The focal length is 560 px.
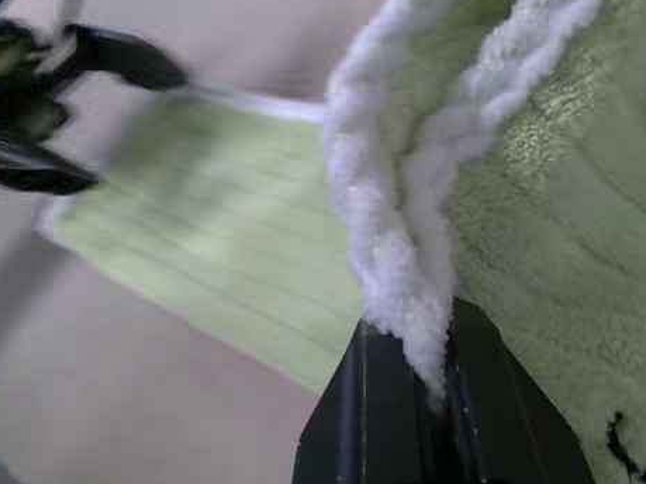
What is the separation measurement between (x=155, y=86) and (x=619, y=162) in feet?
0.975

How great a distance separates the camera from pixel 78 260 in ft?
1.038

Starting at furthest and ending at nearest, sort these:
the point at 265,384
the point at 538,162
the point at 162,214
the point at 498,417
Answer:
the point at 162,214
the point at 265,384
the point at 538,162
the point at 498,417

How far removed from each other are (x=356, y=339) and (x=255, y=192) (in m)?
0.209

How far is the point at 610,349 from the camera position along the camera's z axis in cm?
10.0

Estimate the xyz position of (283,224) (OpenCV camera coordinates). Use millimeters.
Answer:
(-17, -8, 253)

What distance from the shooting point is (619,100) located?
4.17 inches

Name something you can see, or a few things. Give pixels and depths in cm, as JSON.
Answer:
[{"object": "towel", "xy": [593, 218], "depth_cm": 10.5}]

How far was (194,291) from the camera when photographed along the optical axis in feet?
0.848

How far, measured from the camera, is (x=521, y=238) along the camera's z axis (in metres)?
0.103

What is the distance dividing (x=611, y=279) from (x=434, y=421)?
2.26 inches

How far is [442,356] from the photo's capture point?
7.0cm

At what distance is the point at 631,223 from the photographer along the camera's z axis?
0.347 feet

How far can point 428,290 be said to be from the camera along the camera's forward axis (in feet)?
0.240

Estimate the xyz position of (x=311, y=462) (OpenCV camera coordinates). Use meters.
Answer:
(-0.001, 0.025, 0.061)

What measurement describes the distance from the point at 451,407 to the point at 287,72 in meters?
0.277

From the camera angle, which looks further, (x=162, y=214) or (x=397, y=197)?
(x=162, y=214)
